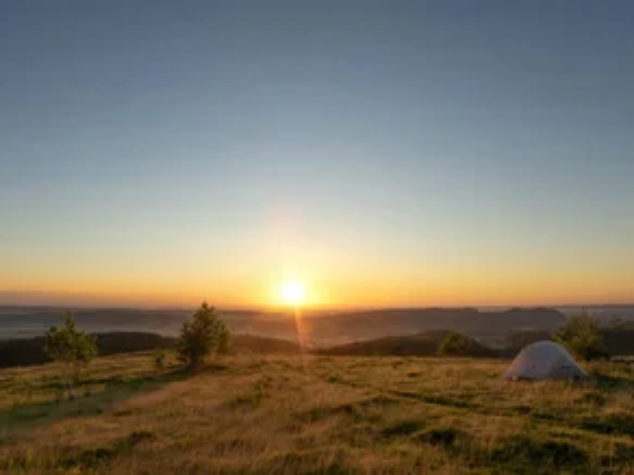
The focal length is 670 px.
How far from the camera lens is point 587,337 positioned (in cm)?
6719

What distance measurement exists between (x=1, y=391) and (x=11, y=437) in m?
25.0

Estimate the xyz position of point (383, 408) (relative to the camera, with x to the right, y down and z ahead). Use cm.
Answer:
(256, 680, 2686)

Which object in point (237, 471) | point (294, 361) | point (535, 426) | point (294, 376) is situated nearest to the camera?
point (237, 471)

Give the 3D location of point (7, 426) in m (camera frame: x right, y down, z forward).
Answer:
(-12.74, 7.78, 26.78)

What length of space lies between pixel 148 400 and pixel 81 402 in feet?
13.1

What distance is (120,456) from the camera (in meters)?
17.7

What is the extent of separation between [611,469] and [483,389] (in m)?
20.1

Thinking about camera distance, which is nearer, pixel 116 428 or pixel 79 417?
pixel 116 428

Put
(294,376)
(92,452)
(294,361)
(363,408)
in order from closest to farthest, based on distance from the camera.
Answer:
(92,452), (363,408), (294,376), (294,361)

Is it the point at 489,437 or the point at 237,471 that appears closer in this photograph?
the point at 237,471

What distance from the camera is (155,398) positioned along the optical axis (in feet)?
116

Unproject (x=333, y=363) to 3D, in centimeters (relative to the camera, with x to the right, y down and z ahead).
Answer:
(139, 1174, 6273)

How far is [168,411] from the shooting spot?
95.8 ft

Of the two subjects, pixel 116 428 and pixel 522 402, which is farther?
pixel 522 402

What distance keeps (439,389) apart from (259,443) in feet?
61.7

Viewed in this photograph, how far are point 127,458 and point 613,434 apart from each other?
13820mm

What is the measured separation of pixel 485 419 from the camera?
2311cm

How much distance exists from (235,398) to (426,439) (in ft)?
51.8

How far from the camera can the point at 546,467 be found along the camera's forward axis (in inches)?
634

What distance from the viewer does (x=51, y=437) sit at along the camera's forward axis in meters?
22.0

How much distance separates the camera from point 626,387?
33245 mm

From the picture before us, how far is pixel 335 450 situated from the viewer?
56.4ft
